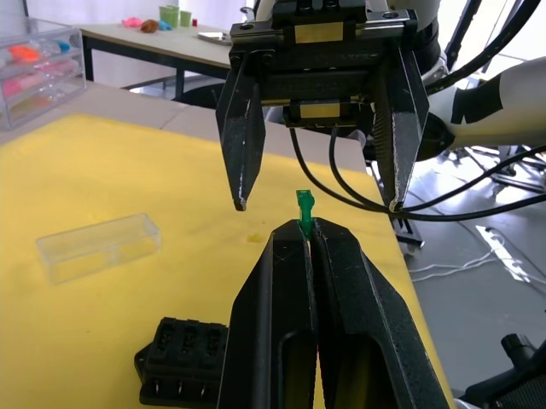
pixel x=372, y=58 vs pixel x=154, y=266, which is further away
A. pixel x=372, y=58
B. pixel x=154, y=266
B
Looking at this photo, what's the depth of pixel x=324, y=239?
A. 14 cm
B. 8 cm
B
What is the range offset of pixel x=61, y=39 behind pixel x=297, y=57?
A. 26 cm
B. 14 cm
C. 45 cm
D. 8 cm
C
Of pixel x=185, y=333 and pixel x=49, y=118, is the latter farther from the camera?
A. No
B. Yes
B
what's the real distance pixel x=185, y=333 to pixel x=154, y=266
A. 5 cm
B. 10 cm
C. 1 cm
D. 3 cm
B
